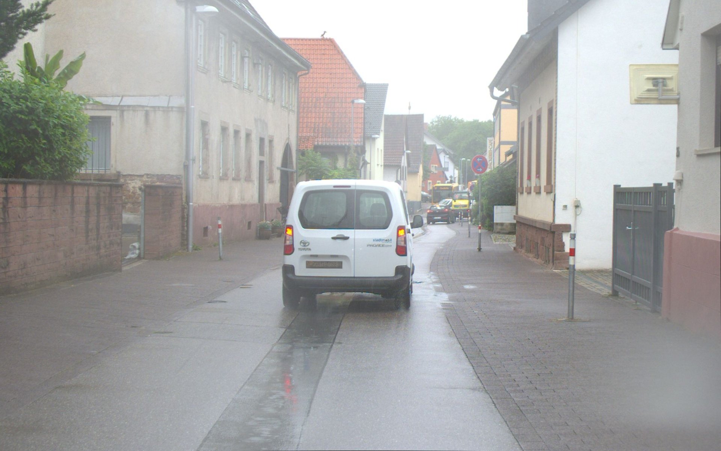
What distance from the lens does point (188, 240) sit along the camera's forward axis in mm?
32525

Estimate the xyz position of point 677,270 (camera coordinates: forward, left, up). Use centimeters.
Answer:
(1568, -389, -59)

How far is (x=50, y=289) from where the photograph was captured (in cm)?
1835

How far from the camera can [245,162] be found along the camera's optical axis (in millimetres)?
41143

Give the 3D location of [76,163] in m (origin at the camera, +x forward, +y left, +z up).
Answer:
(19.13, 4.19, 0.85)

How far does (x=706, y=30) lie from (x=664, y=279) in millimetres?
3501

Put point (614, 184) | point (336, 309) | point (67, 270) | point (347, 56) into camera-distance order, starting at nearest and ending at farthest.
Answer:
point (336, 309)
point (67, 270)
point (614, 184)
point (347, 56)

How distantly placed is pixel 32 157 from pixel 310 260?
4508mm

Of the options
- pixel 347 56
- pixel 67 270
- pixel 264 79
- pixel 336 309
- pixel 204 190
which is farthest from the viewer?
pixel 347 56

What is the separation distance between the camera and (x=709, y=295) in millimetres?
13929

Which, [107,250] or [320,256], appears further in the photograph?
[107,250]

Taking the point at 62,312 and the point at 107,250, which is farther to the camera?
the point at 107,250

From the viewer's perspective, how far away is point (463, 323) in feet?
53.2

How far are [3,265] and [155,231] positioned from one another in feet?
43.5

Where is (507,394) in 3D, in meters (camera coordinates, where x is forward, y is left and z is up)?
(10.10, -1.17, -1.36)

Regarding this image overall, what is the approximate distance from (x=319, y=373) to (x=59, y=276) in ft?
14.5

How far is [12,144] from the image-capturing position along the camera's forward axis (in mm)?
18340

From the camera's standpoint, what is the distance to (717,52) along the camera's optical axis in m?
14.4

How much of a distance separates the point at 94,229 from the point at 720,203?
1080 centimetres

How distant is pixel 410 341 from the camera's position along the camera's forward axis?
13.9m

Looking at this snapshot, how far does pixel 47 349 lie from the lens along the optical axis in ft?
39.3

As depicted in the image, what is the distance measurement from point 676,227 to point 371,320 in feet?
13.3

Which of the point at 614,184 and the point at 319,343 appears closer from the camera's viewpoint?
the point at 319,343
